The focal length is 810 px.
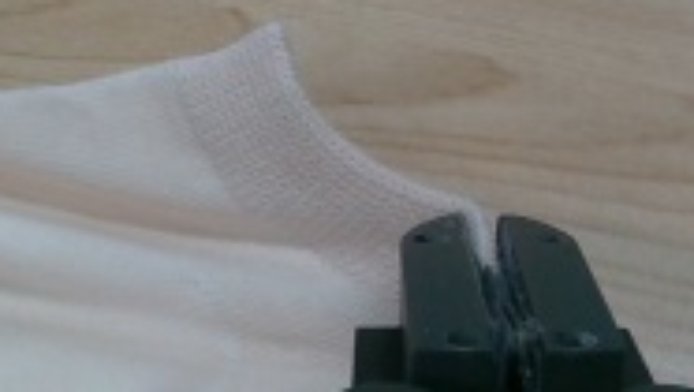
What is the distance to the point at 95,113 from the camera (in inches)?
5.46

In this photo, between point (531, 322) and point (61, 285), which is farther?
point (61, 285)

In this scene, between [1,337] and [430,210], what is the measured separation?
2.90 inches

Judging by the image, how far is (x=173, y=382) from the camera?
0.106m

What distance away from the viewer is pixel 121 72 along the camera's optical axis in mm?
158

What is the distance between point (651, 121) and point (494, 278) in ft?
0.170

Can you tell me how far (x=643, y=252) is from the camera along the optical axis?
0.116 metres

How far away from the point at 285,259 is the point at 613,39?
0.068 m

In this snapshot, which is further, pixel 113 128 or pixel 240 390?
pixel 113 128

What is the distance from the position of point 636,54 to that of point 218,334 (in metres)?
0.082

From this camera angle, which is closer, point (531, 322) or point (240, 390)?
point (531, 322)

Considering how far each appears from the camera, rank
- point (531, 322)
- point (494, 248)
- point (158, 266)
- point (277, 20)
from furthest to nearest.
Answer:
point (277, 20)
point (158, 266)
point (494, 248)
point (531, 322)

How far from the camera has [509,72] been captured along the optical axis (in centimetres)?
13.8

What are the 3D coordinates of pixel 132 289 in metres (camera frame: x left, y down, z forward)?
(0.030, 0.013, 0.118)

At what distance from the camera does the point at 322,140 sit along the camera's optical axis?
119mm

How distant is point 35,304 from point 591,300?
87 mm

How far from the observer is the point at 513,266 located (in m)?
0.090

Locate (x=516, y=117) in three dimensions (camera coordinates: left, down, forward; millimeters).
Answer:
(-28, -13, 133)

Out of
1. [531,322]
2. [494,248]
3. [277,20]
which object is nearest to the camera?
[531,322]

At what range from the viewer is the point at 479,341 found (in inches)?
2.95

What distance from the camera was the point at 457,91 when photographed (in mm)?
138

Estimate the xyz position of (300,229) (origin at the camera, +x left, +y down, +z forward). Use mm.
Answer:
(6, 5, 114)

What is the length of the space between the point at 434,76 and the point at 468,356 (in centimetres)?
7.6
